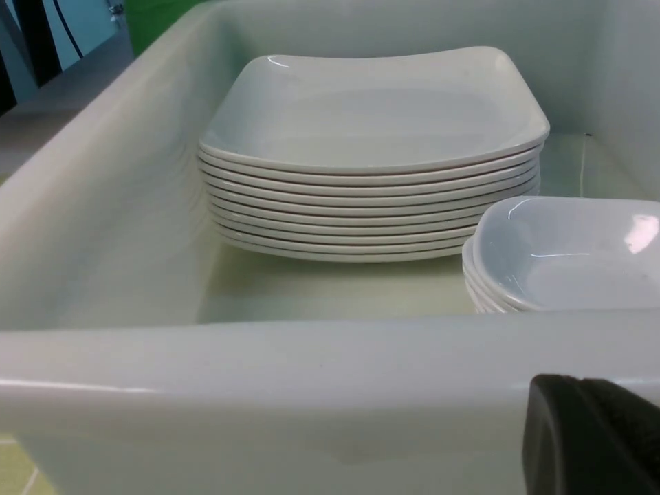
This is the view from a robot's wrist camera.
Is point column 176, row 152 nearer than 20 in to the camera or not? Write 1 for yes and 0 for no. 1
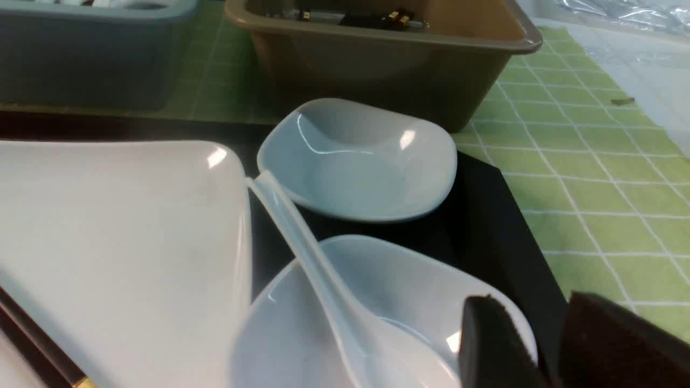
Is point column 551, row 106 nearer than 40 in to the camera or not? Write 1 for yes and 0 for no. 1
